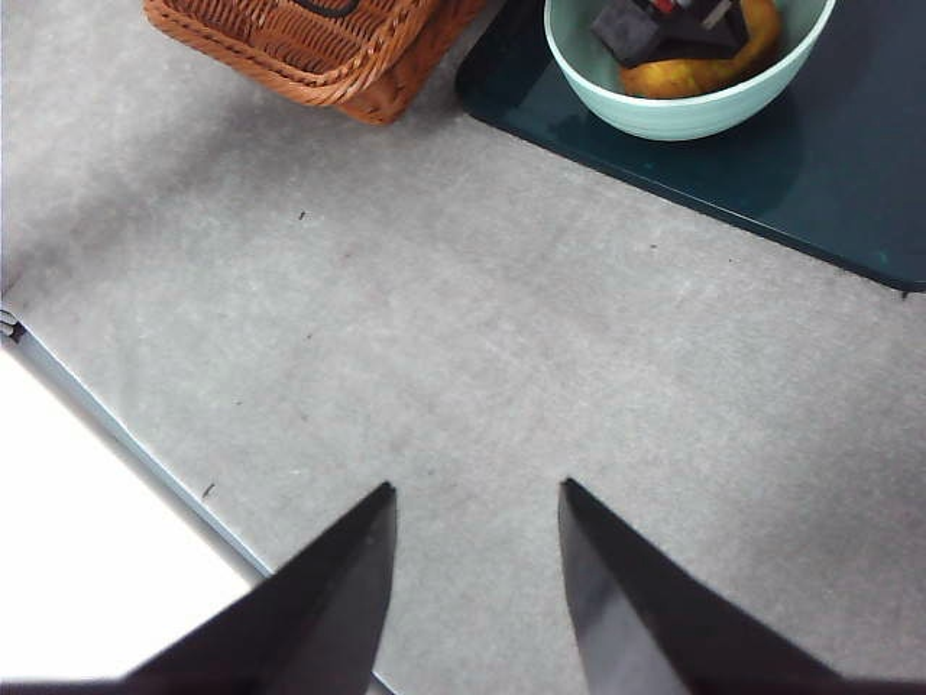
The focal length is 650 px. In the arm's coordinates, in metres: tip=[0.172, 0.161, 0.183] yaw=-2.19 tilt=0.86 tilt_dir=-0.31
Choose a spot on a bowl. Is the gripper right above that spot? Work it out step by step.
Bowl: pixel (679, 107)
Going straight down, the gripper lands at: (608, 580)
Offset right in the image ~ 0.051 m
Offset up in the image ~ 0.171 m
Image right, in the arm's axes = (cos(yaw), sin(yaw)) = (cos(-2.19), sin(-2.19)) = (-0.580, -0.814)
Image up, in the arm's axes = (-sin(yaw), cos(yaw)) = (0.814, -0.580)
Move = offset right * image right + offset up * image up = 0.051 * (-0.580, -0.814) + 0.171 * (0.814, -0.580) = (0.110, -0.141) m
New position = tip + move = (0.172, 0.161) + (0.110, -0.141) = (0.282, 0.020) m
Distance to move = sqrt(0.110**2 + (-0.141)**2) = 0.179 m
Lined up (within 0.02 m)? 0.179 >= 0.02, so no
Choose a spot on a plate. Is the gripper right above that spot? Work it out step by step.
Plate: pixel (854, 158)
Going straight down, the gripper lands at: (608, 580)
Offset right in the image ~ 0.123 m
Offset up in the image ~ 0.174 m
Image right, in the arm's axes = (cos(yaw), sin(yaw)) = (cos(-2.19), sin(-2.19)) = (-0.580, -0.814)
Image up, in the arm's axes = (-sin(yaw), cos(yaw)) = (0.814, -0.580)
Move = offset right * image right + offset up * image up = 0.123 * (-0.580, -0.814) + 0.174 * (0.814, -0.580) = (0.070, -0.201) m
New position = tip + move = (0.172, 0.161) + (0.070, -0.201) = (0.242, -0.040) m
Distance to move = sqrt(0.070**2 + (-0.201)**2) = 0.213 m
Lined up (within 0.02 m)? 0.213 >= 0.02, so no
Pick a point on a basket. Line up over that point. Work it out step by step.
Basket: pixel (311, 45)
Going straight down, the gripper lands at: (608, 580)
Offset right in the image ~ -0.154 m
Offset up in the image ~ 0.316 m
Image right, in the arm's axes = (cos(yaw), sin(yaw)) = (cos(-2.19), sin(-2.19)) = (-0.580, -0.814)
Image up, in the arm's axes = (-sin(yaw), cos(yaw)) = (0.814, -0.580)
Move = offset right * image right + offset up * image up = -0.154 * (-0.580, -0.814) + 0.316 * (0.814, -0.580) = (0.347, -0.058) m
New position = tip + move = (0.172, 0.161) + (0.347, -0.058) = (0.519, 0.103) m
Distance to move = sqrt(0.347**2 + (-0.058)**2) = 0.352 m
Lined up to begin with (within 0.02 m)? 0.352 >= 0.02, so no
